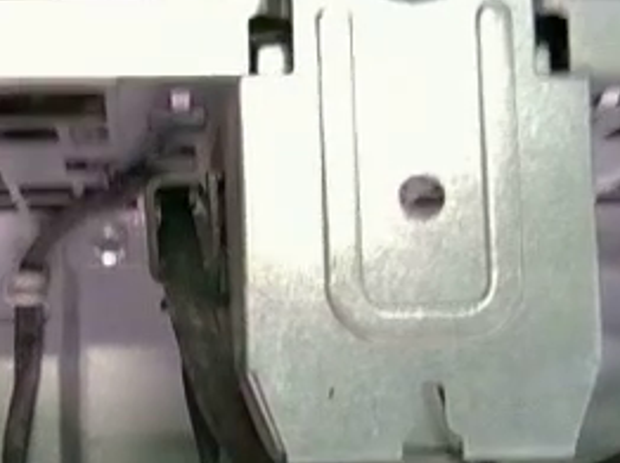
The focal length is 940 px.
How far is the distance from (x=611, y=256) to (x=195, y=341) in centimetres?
13.8

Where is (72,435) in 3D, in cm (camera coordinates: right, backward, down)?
(-5.5, -21.0, 4.7)

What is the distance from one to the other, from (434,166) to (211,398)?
44 millimetres

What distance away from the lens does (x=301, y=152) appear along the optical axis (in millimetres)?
131

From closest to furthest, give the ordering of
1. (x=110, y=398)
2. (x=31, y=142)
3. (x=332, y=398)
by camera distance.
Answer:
1. (x=332, y=398)
2. (x=31, y=142)
3. (x=110, y=398)

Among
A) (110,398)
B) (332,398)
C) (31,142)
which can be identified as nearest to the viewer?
(332,398)

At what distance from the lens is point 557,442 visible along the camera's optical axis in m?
0.129

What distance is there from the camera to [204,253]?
0.143 m

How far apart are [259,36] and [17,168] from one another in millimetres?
62

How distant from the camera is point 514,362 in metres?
0.130

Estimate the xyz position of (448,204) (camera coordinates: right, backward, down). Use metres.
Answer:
(0.018, -0.133, -0.003)

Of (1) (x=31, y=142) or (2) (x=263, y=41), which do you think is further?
(1) (x=31, y=142)

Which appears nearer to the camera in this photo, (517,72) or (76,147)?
(517,72)

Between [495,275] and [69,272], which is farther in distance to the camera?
[69,272]

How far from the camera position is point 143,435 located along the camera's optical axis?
212mm

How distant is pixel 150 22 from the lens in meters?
0.133

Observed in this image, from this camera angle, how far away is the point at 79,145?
0.161m

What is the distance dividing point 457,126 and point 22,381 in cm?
12.3

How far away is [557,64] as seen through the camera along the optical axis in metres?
0.144

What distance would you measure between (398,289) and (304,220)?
0.016 meters

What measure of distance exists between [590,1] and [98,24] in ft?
0.224

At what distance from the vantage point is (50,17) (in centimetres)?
13.0

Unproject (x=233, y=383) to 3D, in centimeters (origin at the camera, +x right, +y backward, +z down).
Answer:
(-1.1, -13.4, 2.2)
